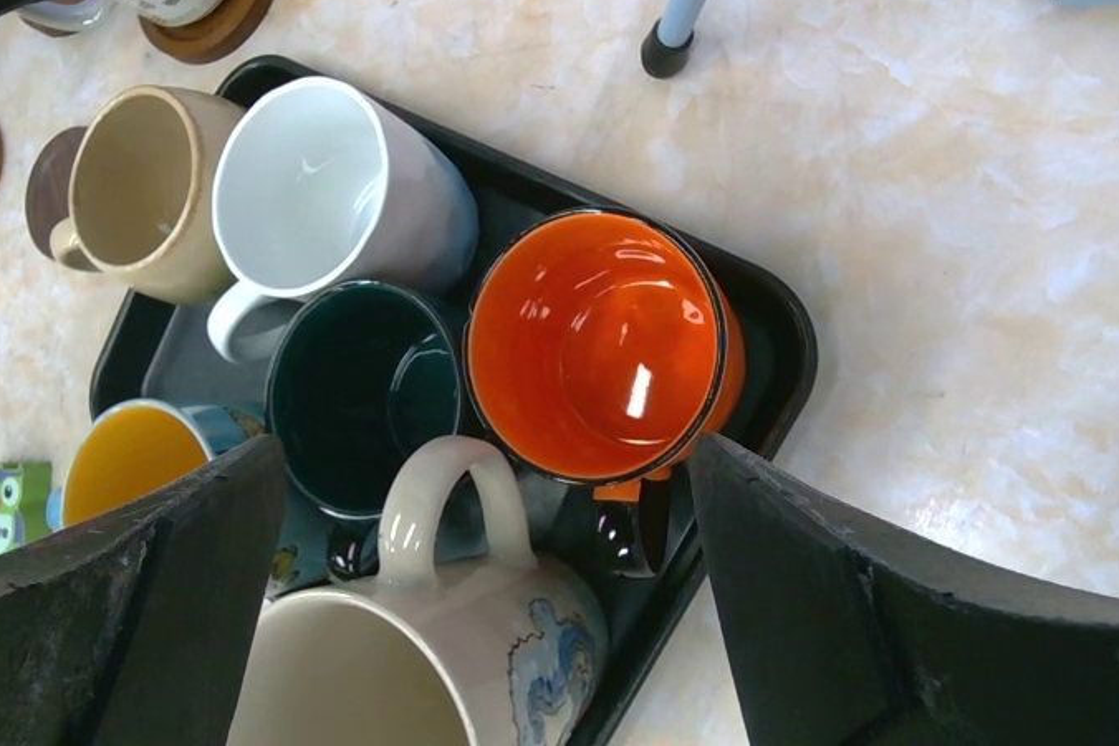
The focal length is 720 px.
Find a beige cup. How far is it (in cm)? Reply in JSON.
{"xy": [133, 234], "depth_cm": 33.7}
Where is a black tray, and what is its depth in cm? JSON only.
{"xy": [518, 192], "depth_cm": 32.6}
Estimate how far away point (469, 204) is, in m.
0.329
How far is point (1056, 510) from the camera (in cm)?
24.5
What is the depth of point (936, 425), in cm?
26.2
